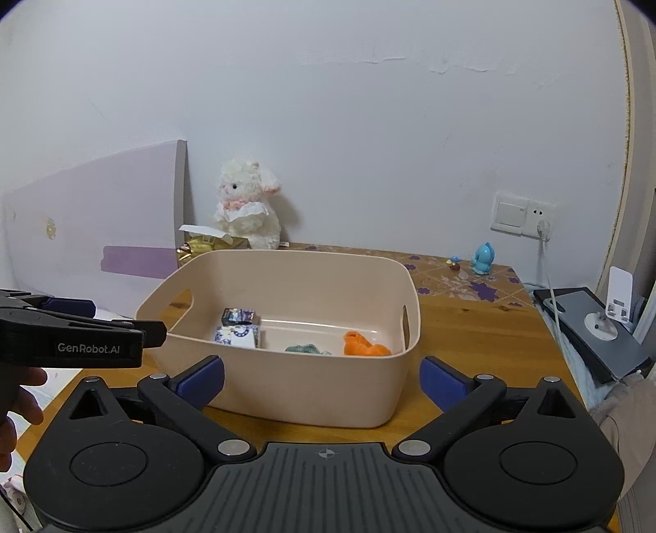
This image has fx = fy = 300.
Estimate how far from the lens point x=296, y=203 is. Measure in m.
0.736 m.
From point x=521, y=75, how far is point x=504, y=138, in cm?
17.1 cm.
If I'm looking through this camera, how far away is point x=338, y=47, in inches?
20.8 in.
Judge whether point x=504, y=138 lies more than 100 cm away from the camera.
No.
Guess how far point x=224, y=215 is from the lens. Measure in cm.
64.1 cm.
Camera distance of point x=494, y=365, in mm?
383 mm.
